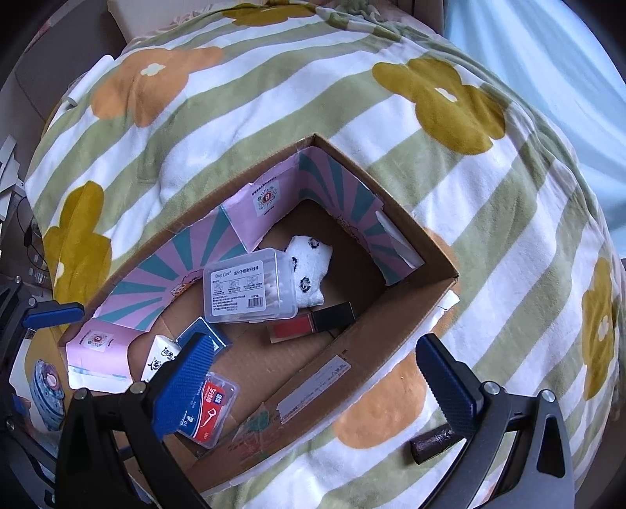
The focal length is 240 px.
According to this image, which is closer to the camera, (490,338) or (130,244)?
(490,338)

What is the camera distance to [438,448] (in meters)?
0.19

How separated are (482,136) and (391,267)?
0.939 feet

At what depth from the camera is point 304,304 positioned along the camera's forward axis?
223mm

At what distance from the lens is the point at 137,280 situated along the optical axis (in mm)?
160

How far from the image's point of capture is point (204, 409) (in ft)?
0.60

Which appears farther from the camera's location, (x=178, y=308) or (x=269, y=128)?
(x=269, y=128)

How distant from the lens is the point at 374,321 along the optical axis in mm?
197

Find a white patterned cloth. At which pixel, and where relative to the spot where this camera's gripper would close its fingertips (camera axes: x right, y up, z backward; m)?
[309,266], offset (-0.004, 0.037, -0.089)

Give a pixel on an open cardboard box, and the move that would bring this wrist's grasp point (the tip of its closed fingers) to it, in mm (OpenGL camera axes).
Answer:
[391, 325], offset (58, -7, -41)

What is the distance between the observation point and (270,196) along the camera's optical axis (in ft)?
0.69

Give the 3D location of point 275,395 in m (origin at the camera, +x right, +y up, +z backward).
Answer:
(-0.035, -0.118, -0.198)

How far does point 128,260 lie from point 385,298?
0.740 feet

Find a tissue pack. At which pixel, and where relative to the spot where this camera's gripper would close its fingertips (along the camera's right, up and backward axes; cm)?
(160, 352), offset (-15.5, -4.9, -6.6)

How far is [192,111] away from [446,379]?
0.41 m

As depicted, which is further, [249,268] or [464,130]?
[464,130]

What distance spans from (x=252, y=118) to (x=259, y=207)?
0.18 metres

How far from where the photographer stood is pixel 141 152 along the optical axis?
0.916ft

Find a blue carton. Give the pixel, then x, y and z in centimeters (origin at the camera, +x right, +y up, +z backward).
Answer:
[199,327], at (-10.5, -5.5, -20.0)

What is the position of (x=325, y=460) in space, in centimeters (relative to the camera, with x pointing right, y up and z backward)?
(1.4, -22.0, -20.8)

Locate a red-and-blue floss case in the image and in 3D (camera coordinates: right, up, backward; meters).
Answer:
(211,407), at (-0.096, -0.132, -0.184)

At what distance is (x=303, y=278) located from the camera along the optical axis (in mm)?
216

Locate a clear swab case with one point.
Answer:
[250,290]
